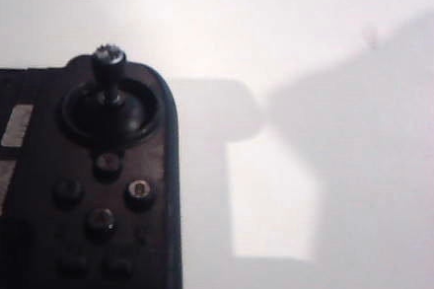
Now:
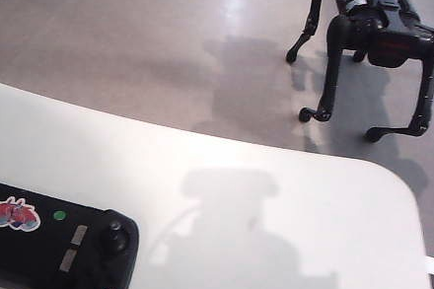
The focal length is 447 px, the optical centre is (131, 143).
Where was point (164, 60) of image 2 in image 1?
out of view
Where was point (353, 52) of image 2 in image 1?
out of view
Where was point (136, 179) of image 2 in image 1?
[117, 10]
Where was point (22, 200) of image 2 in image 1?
out of view
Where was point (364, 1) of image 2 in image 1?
out of view
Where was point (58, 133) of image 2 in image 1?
out of view
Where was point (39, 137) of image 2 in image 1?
out of view
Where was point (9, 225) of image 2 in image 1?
out of view
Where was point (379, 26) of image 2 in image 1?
out of view
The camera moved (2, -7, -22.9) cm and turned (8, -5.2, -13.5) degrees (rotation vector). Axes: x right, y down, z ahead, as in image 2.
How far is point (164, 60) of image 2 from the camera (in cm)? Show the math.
Same point in image 1: out of view, so can't triangulate
Estimated depth ≈ 186.7 cm
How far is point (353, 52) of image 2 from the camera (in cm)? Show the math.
Same point in image 1: out of view, so can't triangulate
Estimated depth ≈ 200.0 cm
